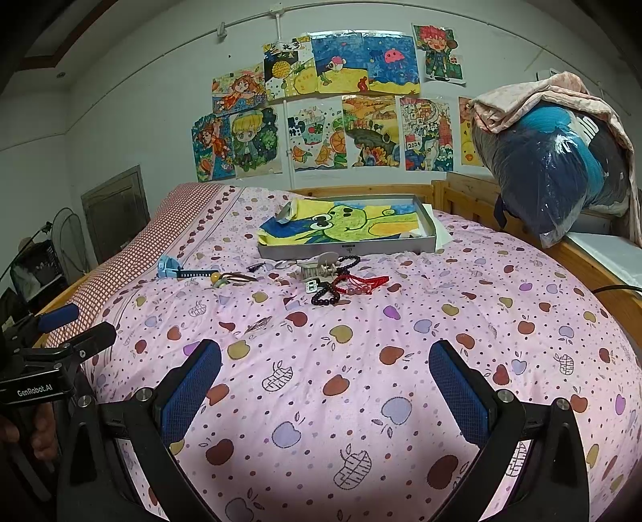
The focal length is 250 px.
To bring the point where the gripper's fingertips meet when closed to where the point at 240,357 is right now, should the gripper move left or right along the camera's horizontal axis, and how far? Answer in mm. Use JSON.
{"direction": "left", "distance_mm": 63}

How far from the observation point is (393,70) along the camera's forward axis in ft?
2.792

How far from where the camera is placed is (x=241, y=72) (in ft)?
2.987

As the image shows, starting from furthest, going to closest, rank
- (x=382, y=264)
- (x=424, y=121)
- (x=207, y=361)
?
(x=424, y=121) → (x=382, y=264) → (x=207, y=361)

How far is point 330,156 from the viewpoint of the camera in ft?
3.586

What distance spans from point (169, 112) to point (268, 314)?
1498mm

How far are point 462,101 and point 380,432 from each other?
137.8cm

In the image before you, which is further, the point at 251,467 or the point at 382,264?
the point at 382,264

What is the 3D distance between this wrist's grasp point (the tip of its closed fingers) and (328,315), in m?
0.089

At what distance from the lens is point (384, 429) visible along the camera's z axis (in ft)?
0.391

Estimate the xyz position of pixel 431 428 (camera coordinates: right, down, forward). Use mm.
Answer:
(64, 92, 113)

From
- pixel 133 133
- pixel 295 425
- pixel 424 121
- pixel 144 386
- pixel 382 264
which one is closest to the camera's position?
pixel 295 425

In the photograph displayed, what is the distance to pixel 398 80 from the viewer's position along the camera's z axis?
0.872 m

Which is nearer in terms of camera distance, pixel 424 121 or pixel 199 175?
pixel 424 121

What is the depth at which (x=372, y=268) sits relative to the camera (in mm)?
355

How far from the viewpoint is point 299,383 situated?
155mm

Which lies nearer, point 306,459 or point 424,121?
point 306,459

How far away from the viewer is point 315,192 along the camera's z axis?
112.5cm

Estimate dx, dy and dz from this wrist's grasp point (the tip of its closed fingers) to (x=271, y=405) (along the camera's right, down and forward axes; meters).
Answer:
(-0.034, 0.050, 0.011)

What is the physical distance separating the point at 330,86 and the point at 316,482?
50.68 inches

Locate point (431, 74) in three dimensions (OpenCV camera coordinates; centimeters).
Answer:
(53.3, -96.4, 82.9)

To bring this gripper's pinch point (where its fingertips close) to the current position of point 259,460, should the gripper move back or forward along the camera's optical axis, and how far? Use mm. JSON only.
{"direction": "back", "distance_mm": 22}

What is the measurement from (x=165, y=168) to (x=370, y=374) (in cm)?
157.2

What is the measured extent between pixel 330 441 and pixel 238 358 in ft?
0.303

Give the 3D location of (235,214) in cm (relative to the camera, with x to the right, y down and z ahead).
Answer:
(-23.2, -15.1, 62.3)

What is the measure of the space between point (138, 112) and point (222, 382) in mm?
1788

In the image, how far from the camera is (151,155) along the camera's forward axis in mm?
1137
